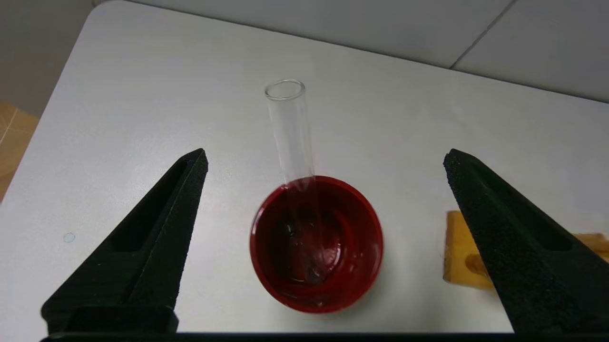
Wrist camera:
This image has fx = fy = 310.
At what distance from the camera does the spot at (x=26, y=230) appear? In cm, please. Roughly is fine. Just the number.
26

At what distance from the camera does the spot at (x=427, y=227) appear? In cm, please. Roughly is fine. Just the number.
29

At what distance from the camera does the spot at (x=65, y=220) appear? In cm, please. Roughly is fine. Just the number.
26

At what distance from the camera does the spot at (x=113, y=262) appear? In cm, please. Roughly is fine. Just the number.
7

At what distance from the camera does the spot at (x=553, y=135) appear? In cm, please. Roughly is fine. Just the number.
33

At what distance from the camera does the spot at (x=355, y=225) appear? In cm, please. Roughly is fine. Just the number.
23

